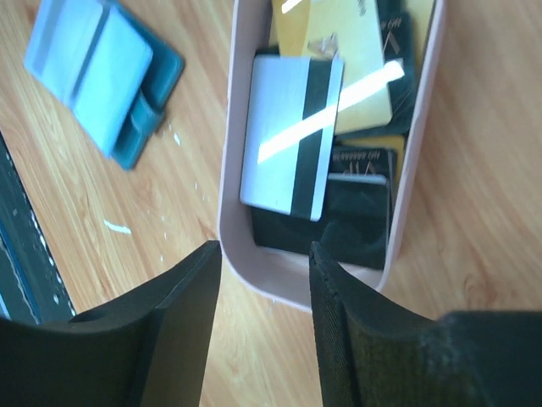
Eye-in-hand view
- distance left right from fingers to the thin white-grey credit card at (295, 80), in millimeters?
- 16 millimeters to the right.
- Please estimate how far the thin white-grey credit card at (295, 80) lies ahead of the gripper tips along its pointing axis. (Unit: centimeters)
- 9.6 centimeters.
